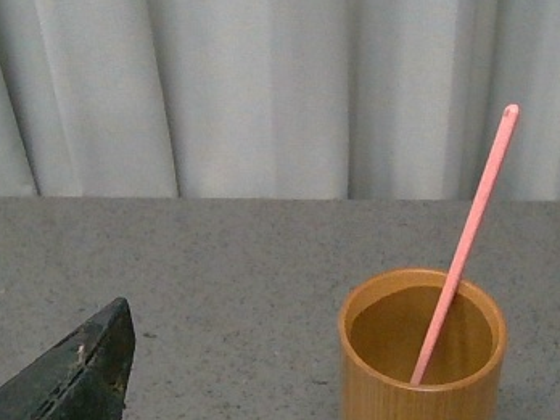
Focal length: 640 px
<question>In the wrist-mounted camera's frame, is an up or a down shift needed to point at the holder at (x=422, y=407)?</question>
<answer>down</answer>
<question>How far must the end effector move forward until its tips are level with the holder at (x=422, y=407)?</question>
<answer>~11.7 cm</answer>
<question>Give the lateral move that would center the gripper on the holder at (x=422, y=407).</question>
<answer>right by 3.2 cm</answer>
